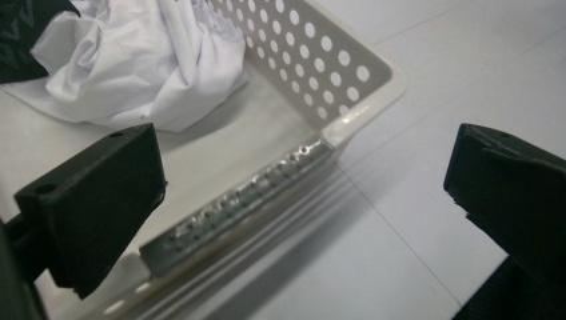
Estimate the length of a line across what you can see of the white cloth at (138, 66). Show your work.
Real size ≈ 13.4 cm
Edges: (43, 66), (242, 66)
Size in the image = 242 − 43 = 199 px
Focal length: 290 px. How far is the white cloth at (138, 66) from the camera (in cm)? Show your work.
Depth = focal length × real size ÷ size in the image = 290 × 13.4 ÷ 199 = 19.5 cm
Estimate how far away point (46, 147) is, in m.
0.191
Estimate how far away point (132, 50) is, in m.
0.181
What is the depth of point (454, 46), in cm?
30.4
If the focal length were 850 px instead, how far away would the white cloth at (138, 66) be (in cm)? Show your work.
Depth = focal length × real size ÷ size in the image = 850 × 13.4 ÷ 199 = 57.2 cm
